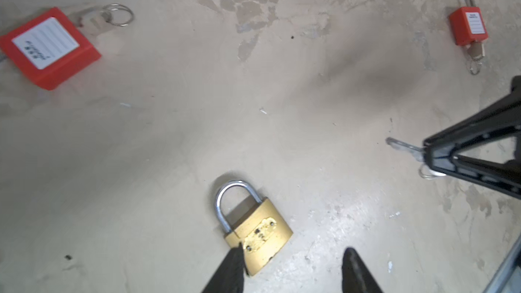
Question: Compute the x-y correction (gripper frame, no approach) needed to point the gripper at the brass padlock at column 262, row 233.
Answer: To line the gripper up with the brass padlock at column 262, row 233 in its own frame, it should move 1.0 in left and 3.5 in down.

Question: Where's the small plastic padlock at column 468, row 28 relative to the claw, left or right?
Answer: Measured against the claw, the small plastic padlock at column 468, row 28 lies right.

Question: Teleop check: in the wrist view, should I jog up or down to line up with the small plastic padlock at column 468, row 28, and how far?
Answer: In the tool frame, the up-or-down offset from the tool line to the small plastic padlock at column 468, row 28 is 1.7 in up.

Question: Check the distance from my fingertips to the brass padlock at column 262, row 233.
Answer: Distance from the fingertips to the brass padlock at column 262, row 233: 5.0 in.

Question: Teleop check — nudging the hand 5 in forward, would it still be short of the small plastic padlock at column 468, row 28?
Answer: yes

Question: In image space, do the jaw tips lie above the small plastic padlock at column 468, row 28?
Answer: No.

